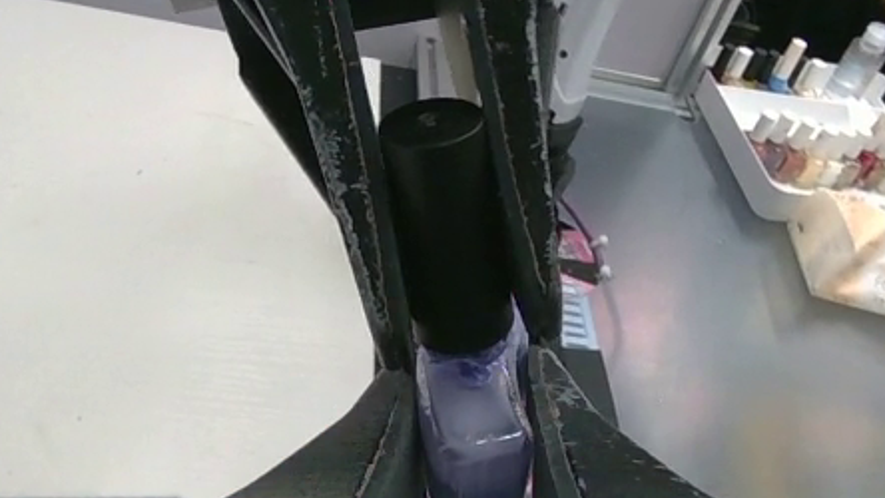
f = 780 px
1. The length of the black cap at pixel x=447, y=210 is what?
a: 1.9cm
b: 16.0cm
c: 7.8cm
d: 3.8cm
d
2. Could you estimate how far the black cap at pixel x=447, y=210 is from the camera?
a: 21.3cm
b: 11.0cm
b
3. How wide should I open the fingers to get around the black cap at pixel x=447, y=210?
1.5cm
